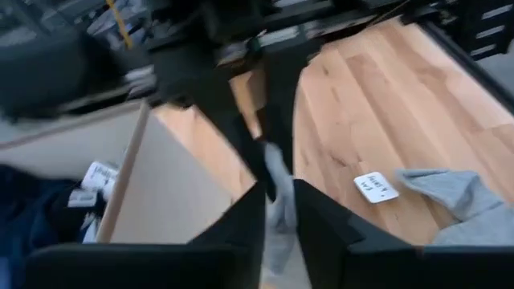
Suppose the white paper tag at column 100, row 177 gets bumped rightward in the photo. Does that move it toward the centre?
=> yes
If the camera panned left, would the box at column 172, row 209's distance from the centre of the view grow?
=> no
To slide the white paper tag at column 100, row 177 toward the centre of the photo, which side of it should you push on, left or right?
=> left
